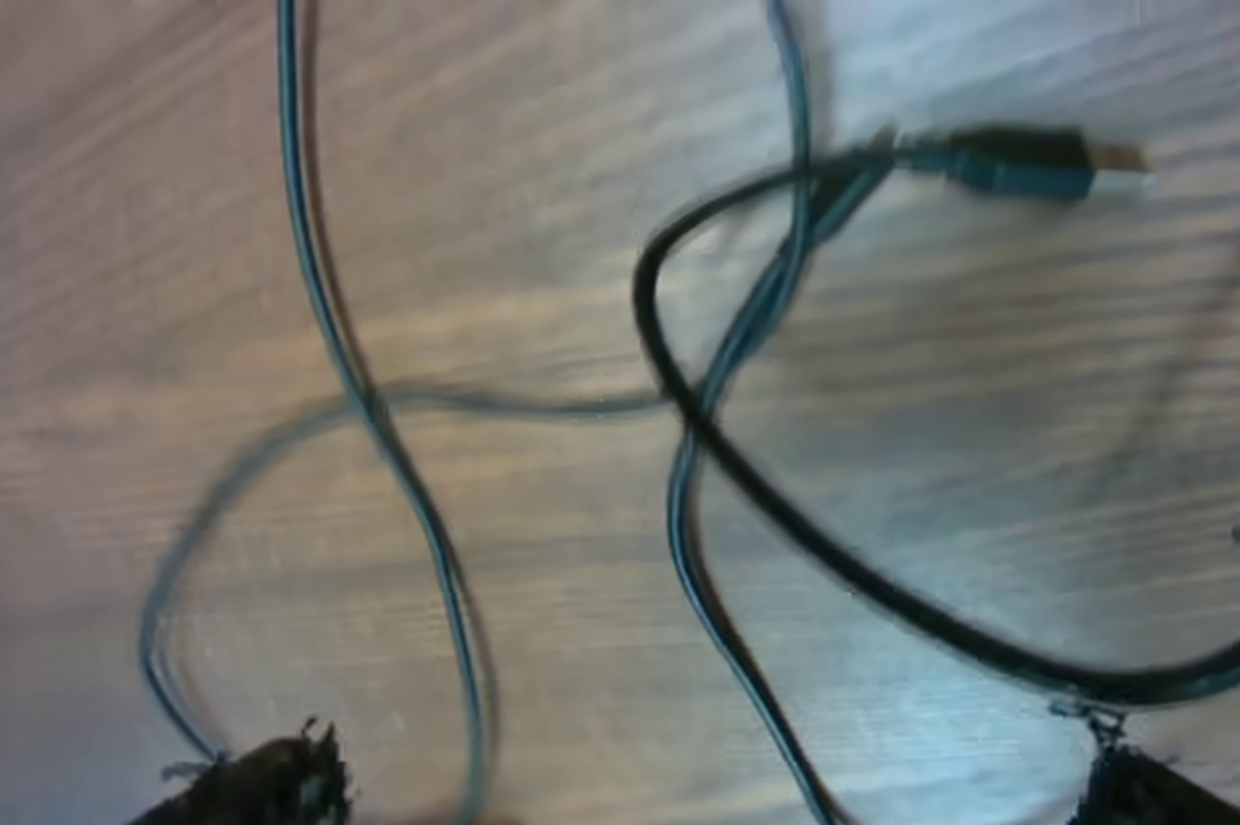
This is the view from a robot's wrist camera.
Sanity check: how long is the connector near x=1027, y=162 really in m? Round it.
approx. 0.04 metres

Confirm or deny: the connector near x=1027, y=162 is wider than 0.026 metres.
nope

